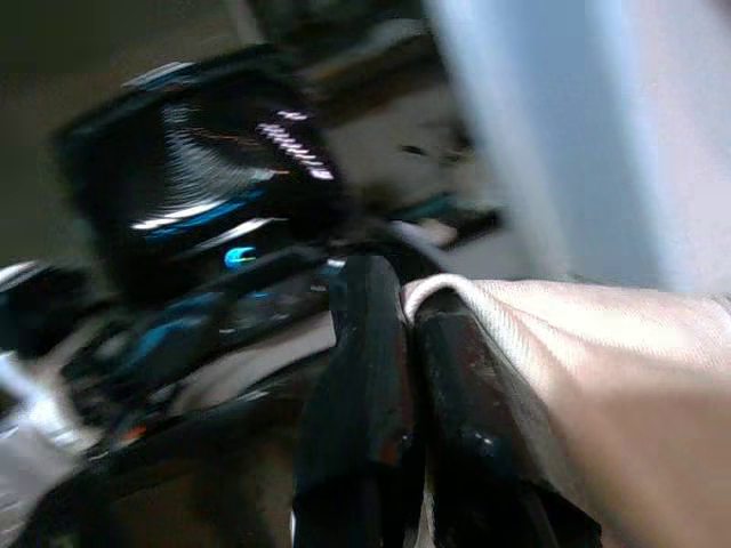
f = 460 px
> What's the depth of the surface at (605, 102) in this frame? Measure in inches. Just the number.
10.5
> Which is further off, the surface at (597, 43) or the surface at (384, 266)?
surface at (597, 43)
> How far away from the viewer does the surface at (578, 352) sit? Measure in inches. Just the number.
3.3
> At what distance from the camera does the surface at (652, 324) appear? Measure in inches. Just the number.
3.8
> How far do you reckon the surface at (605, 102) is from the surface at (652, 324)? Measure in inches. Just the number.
8.5
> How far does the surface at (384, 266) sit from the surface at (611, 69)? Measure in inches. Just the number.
9.4
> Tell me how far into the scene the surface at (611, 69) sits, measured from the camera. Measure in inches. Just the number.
10.1
